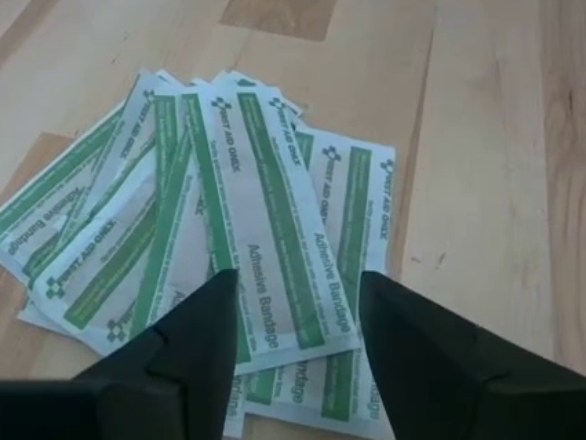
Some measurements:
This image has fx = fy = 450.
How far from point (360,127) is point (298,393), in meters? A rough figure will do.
Around 0.10 m, point to point.
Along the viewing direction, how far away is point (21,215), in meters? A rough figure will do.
0.14 m.
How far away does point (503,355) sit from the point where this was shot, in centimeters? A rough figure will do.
Roughly 7 cm.
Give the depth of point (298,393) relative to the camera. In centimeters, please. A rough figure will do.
12 cm or so.
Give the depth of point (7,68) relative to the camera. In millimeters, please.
That's 172 mm.
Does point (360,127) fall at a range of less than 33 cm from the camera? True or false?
True
